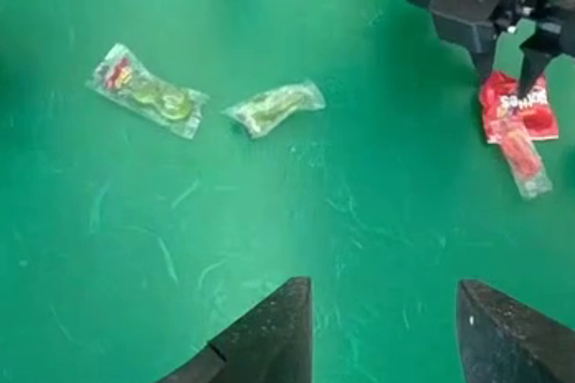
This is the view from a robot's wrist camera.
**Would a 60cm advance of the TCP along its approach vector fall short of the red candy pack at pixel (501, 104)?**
no

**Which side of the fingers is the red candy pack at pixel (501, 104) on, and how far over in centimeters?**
right by 13.6cm

